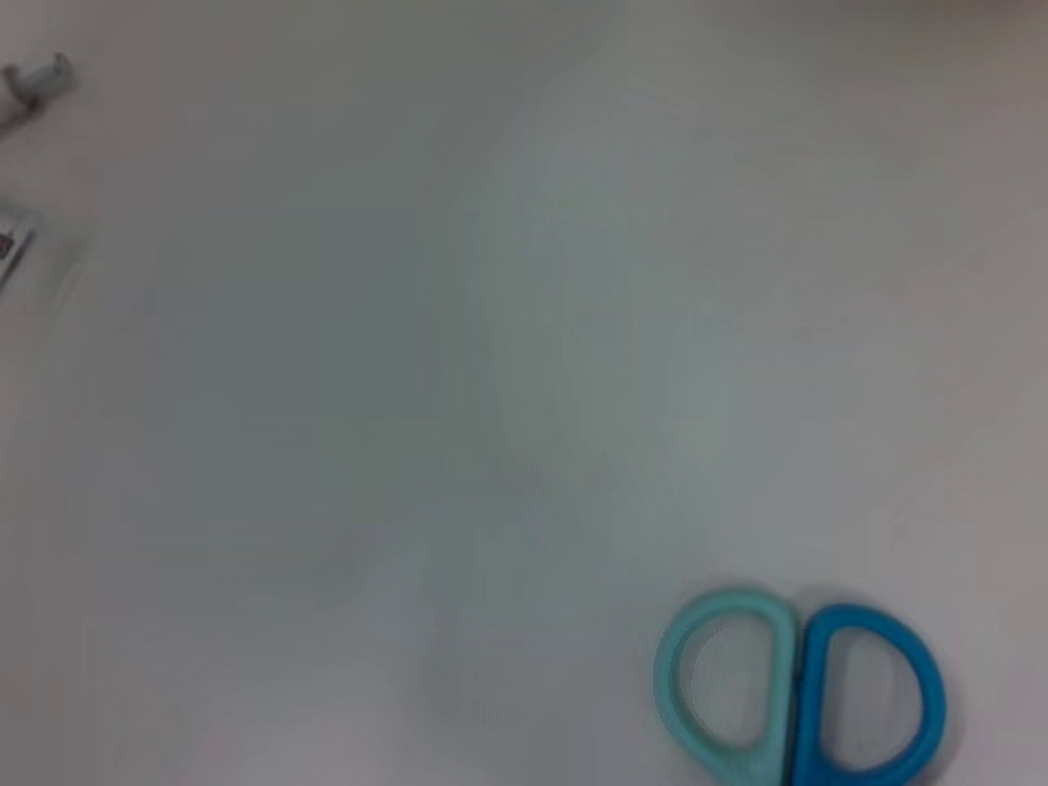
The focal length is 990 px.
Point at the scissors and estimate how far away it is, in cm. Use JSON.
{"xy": [788, 745], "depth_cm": 19.0}
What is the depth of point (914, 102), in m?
0.205
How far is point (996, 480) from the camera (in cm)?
19.2
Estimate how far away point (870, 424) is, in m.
0.197
